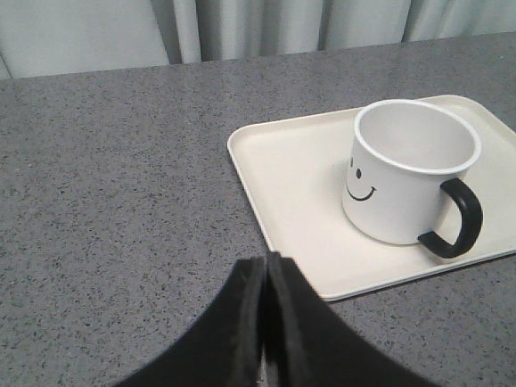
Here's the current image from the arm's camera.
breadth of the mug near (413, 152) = 3.3 inches
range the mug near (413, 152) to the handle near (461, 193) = 3.3 inches
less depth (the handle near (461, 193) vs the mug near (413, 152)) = the handle
